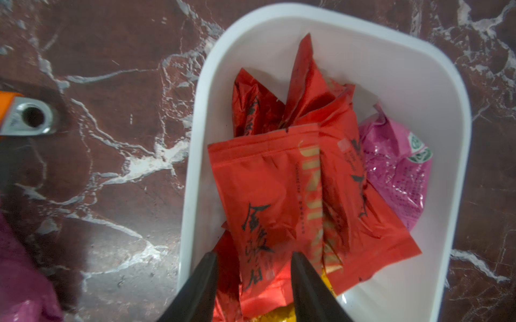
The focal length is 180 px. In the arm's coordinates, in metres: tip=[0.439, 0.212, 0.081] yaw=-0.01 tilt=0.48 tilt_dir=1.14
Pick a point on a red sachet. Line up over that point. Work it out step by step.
Red sachet: pixel (266, 169)
Spot straight below the gripper: (254, 262)
Gap right in the picture ≈ 0.004 m
Gap up in the picture ≈ 0.046 m
Picture right, in the arm's axes = (cos(yaw), sin(yaw)) = (cos(-0.01), sin(-0.01)) = (1.000, -0.010)
Picture up, in the arm's axes = (-sin(yaw), cos(yaw)) = (0.010, 1.000)
Move = gap right × picture right + gap up × picture up = 0.004 × (1.000, -0.010) + 0.046 × (0.010, 1.000) = (0.004, 0.046) m
Target = tip + move = (0.439, 0.212) + (0.004, 0.046) = (0.443, 0.258) m
Length of the move = √(0.004² + 0.046²) = 0.046 m
Already lined up (within 0.02 m)? 0.046 ≥ 0.02, so no
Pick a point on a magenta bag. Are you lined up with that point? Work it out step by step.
Magenta bag: pixel (398, 157)
Spot straight below the gripper: (254, 262)
Gap right in the picture ≈ 0.090 m
Gap up in the picture ≈ 0.052 m
Picture right, in the arm's axes = (cos(yaw), sin(yaw)) = (cos(-0.01), sin(-0.01)) = (1.000, -0.010)
Picture up, in the arm's axes = (-sin(yaw), cos(yaw)) = (0.010, 1.000)
Move = gap right × picture right + gap up × picture up = 0.090 × (1.000, -0.010) + 0.052 × (0.010, 1.000) = (0.091, 0.051) m
Target = tip + move = (0.439, 0.212) + (0.091, 0.051) = (0.530, 0.263) m
Length of the move = √(0.091² + 0.051²) = 0.104 m
Lined up (within 0.02 m)? 0.104 ≥ 0.02, so no
